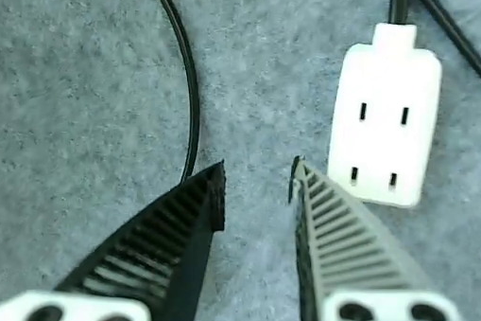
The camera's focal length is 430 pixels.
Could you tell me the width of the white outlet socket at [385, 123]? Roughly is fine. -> 0.03 meters
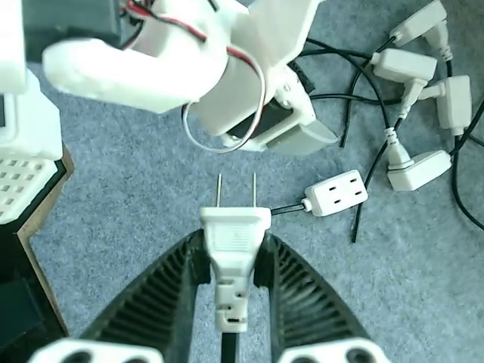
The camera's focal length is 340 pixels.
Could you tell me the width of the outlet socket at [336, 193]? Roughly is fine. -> 0.03 meters
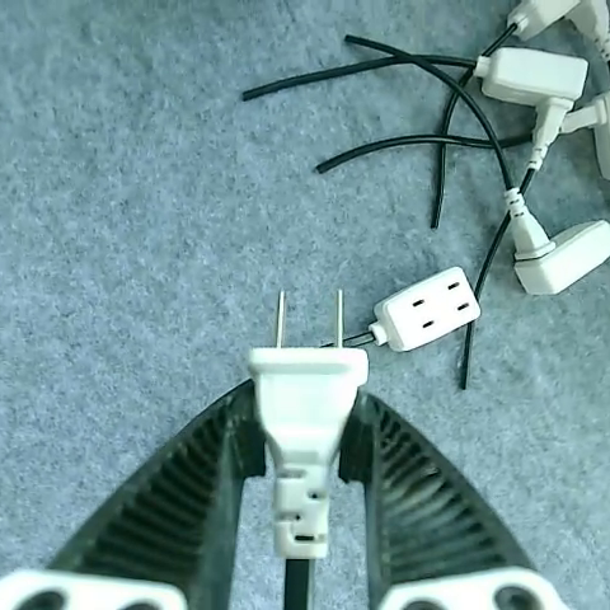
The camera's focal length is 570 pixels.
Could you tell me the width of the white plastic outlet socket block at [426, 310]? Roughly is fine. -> 0.03 meters
